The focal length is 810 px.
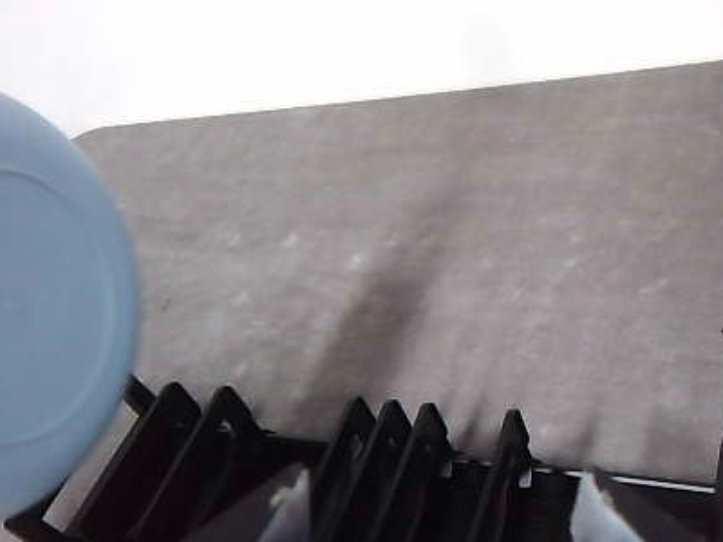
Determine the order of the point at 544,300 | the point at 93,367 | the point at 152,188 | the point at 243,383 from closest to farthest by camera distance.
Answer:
the point at 93,367, the point at 544,300, the point at 243,383, the point at 152,188

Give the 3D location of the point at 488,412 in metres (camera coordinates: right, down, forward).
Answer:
(0.080, 0.090, 0.504)

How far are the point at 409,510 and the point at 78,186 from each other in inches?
8.90

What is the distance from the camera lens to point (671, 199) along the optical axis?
0.57m

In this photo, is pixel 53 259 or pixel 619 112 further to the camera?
pixel 619 112

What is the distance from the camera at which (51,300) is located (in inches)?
14.74

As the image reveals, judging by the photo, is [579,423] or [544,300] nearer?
[579,423]

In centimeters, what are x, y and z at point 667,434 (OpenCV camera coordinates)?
(17.3, 9.2, 44.3)

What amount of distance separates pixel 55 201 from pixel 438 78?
49.3 cm

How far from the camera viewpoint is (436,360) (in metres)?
0.56

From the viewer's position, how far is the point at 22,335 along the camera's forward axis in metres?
0.36

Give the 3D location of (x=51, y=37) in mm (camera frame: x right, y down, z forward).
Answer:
(-337, -255, 961)

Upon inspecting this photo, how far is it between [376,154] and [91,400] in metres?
0.43

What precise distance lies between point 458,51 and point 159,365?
387 mm

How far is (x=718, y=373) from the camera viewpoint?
1.499 ft

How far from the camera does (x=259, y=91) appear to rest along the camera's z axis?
0.90m

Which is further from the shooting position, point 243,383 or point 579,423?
point 243,383

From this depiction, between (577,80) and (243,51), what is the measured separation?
0.35m

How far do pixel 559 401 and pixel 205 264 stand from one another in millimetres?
376

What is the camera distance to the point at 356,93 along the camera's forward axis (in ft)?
2.78

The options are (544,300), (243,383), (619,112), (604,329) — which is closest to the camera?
(604,329)

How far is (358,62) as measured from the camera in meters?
0.82

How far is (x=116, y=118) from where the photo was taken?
3.335 ft
